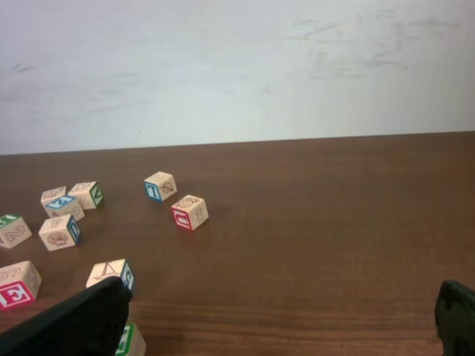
In the left-right direction, how far is the red-edged block located at [16, 282] from the fingers?
1) 25.8 centimeters to the left 2) 25.8 centimeters to the right
Answer:
1)
How far is the red-edged block located at [16, 282] in front of your fingers, counting only the direction they point?
1) 4.3 centimeters 2) 16.5 centimeters 3) 2.2 centimeters 4) 8.4 centimeters
Answer:
2)
